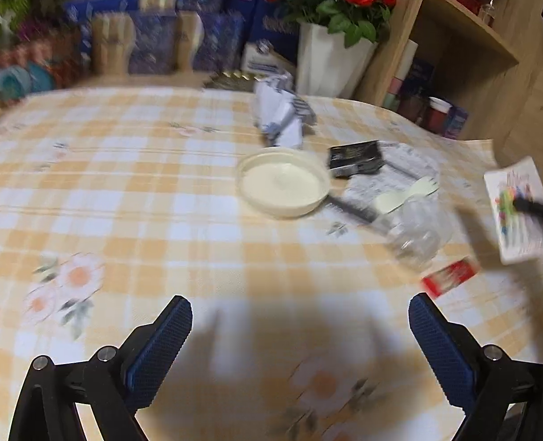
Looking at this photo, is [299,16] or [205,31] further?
[205,31]

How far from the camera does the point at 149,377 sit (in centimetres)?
7.1

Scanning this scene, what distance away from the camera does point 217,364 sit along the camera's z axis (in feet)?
0.45

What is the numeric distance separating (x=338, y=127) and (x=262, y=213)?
10.90 inches

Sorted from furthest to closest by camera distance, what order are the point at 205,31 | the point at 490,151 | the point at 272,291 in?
the point at 490,151, the point at 205,31, the point at 272,291

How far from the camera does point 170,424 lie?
4.13 inches

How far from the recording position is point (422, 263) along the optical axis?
0.23 m

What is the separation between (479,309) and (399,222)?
0.12m

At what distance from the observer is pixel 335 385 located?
0.14 m

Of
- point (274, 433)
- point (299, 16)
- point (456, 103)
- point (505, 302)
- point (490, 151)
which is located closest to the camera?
point (274, 433)

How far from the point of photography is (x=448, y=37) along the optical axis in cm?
67.2

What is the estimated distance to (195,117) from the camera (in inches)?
13.95

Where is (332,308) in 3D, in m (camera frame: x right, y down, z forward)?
(0.042, 0.062, 0.180)

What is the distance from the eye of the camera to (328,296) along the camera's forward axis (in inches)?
7.35

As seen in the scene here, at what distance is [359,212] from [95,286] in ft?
0.78

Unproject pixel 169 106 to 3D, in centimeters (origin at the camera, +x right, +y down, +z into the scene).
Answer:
(-15.7, -17.0, 36.7)

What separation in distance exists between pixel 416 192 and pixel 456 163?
311mm

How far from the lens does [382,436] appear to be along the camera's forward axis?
11.4 centimetres

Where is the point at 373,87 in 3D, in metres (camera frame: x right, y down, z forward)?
(0.226, -0.304, 0.537)

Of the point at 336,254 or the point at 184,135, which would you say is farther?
the point at 184,135

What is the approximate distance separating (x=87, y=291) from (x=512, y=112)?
1.02 m

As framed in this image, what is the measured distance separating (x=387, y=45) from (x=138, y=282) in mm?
625

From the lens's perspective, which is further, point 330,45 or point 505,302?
point 330,45
